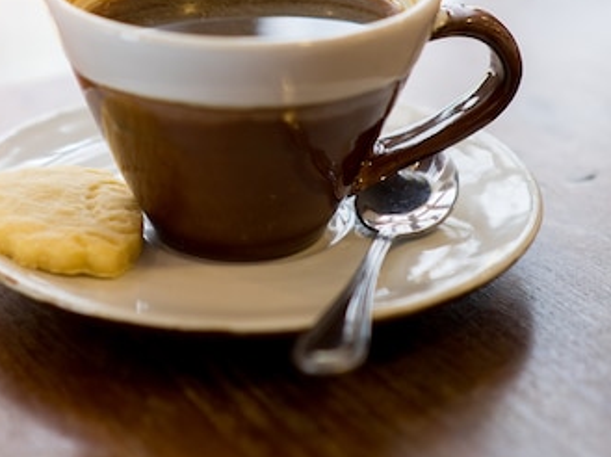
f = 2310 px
1. How far does the camera sit from the white saucer at pixel (273,281), in centimeters? Roughly is fine. Say it as you would aloud.
fifty-seven centimetres
2. From the camera, how far is the cookie at pixel (60,220), in centimeters? Roughly is fine. Say it as you would aloud.
fifty-eight centimetres
3. Give me the depth of the coffee cup at pixel (260,73). Answer in centimeters. Roughly is fine. Say it as you would aloud.
fifty-four centimetres
4. What's the range from the camera to the metal spoon at pixel (385,225), in centimeters? Roughly is fine. Say it as you would aloud.
fifty-nine centimetres
5. The white saucer at pixel (273,281) to the metal spoon at pixel (385,225), how far, in centimeters? Roughly is fine. Say it as you would aloud.
four centimetres
